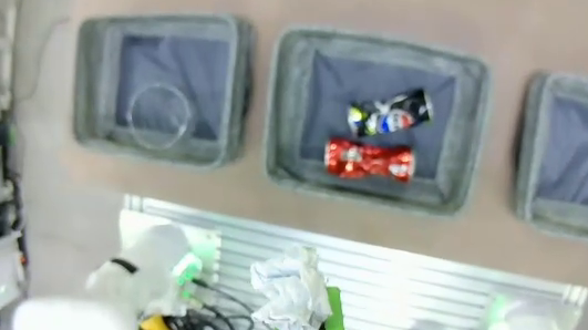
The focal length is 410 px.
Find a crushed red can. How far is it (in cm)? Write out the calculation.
Position in the image: (349, 160)
Edges: (324, 156), (414, 166)
Size in pixels = √((414 - 324)² + (166 - 156)²) = 91 px
True size ≈ 12.5 cm
Depth = focal length × true size / size in pixels = 410 × 12.5 / 91 = 56.3 cm
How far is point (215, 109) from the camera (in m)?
0.615
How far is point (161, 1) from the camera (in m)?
0.584
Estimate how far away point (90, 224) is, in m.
1.892
